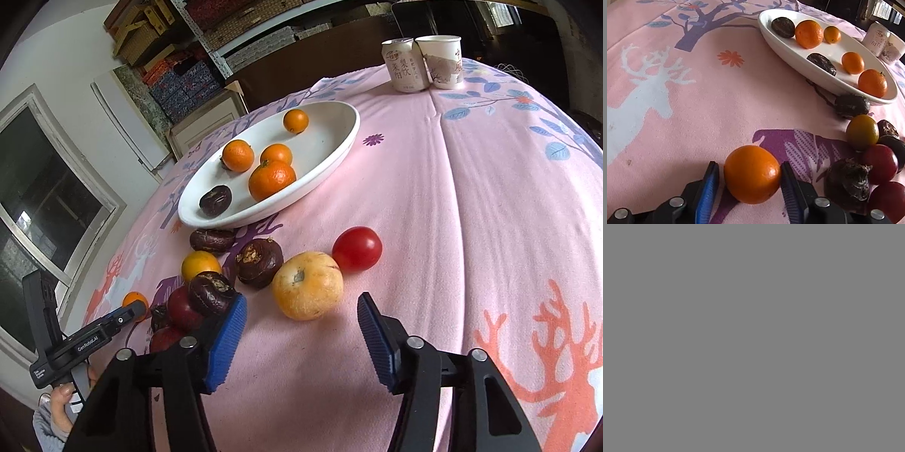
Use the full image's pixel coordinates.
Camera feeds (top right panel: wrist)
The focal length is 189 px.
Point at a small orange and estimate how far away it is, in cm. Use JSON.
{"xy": [752, 178], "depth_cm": 10.2}
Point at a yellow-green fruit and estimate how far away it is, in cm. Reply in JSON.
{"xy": [862, 132], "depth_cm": 15.5}
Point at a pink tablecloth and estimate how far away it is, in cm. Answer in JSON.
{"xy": [635, 152], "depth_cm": 11.9}
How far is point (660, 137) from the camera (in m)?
0.133
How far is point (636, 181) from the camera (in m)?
0.107
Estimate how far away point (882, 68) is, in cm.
28.6
